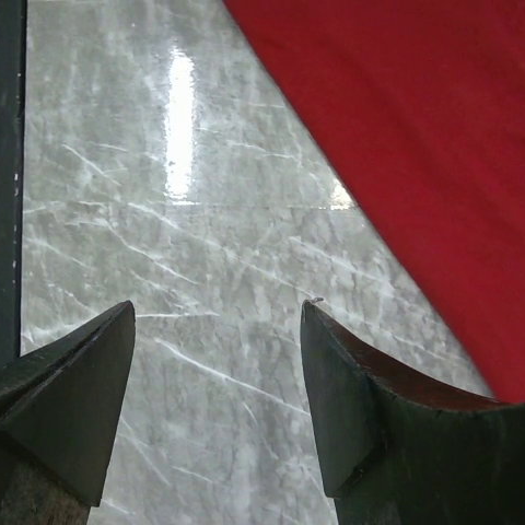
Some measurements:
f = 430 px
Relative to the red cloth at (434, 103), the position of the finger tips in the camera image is lower.
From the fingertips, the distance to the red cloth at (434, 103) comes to 8.6 inches.
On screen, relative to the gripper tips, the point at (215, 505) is lower.
